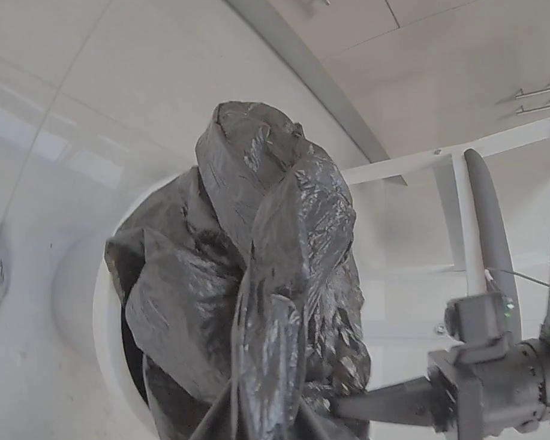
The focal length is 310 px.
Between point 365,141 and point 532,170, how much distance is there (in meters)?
0.686

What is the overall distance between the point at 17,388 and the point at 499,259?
598mm

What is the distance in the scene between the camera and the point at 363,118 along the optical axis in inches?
38.09

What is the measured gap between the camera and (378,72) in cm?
78.0

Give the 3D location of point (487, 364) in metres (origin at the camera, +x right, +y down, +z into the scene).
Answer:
(0.138, 0.093, 0.168)

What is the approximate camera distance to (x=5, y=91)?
0.291m

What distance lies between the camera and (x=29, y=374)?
277mm

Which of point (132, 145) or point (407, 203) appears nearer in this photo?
point (132, 145)

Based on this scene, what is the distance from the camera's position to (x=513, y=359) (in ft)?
0.534

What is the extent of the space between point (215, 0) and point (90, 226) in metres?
0.604

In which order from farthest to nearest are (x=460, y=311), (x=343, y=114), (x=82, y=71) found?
1. (x=343, y=114)
2. (x=82, y=71)
3. (x=460, y=311)

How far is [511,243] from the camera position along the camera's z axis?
3.281ft

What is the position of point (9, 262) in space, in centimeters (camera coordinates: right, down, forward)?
(-30.8, 5.1, 28.5)

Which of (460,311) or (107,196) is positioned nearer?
(460,311)

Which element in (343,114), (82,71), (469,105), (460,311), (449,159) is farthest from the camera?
(343,114)

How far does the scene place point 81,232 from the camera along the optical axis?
1.200 feet

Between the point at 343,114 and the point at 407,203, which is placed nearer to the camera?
the point at 343,114

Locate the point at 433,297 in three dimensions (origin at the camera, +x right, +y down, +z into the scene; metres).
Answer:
(0.618, 0.298, 1.122)

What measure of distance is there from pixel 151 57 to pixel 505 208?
1.274m

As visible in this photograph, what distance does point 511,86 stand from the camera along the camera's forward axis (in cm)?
71.6

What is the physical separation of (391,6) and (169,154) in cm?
57.5

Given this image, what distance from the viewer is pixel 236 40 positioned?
681 millimetres

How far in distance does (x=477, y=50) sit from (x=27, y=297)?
1016 mm
